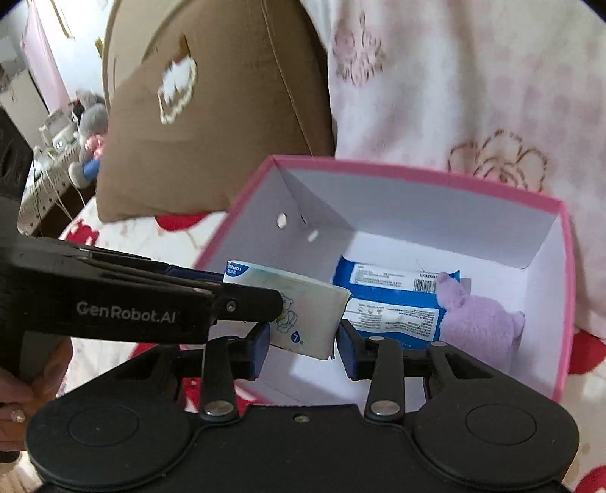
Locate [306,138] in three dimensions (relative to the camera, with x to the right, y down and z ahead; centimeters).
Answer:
(0.6, -14.3, 30.4)

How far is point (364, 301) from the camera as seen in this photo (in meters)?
0.254

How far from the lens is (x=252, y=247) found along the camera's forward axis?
0.948 ft

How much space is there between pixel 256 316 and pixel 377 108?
0.214 m

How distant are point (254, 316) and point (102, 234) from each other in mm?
638

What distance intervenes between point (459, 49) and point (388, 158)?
0.132 meters

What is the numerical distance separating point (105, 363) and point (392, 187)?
45.4cm

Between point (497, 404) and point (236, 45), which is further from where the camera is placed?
point (236, 45)

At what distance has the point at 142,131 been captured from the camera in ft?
1.381

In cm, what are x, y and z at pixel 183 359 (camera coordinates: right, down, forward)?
(-4.0, 3.3, 8.7)

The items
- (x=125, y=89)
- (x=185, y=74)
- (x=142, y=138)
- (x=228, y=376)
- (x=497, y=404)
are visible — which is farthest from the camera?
(x=125, y=89)

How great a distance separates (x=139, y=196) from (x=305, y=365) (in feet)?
1.452

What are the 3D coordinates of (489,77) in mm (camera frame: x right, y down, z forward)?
(144, -142, 145)

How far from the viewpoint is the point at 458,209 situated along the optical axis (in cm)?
21.7

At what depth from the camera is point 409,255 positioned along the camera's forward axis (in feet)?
0.937

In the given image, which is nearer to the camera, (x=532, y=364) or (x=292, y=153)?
(x=532, y=364)

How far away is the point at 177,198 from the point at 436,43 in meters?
0.427

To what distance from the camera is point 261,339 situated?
0.371 feet

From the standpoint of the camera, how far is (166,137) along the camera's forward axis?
379 mm

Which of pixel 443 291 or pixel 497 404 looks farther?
pixel 443 291

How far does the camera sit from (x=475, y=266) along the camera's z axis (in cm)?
25.1

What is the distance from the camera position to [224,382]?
6.8 centimetres

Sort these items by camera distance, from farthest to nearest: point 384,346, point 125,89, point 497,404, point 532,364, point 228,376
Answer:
point 125,89
point 532,364
point 384,346
point 228,376
point 497,404
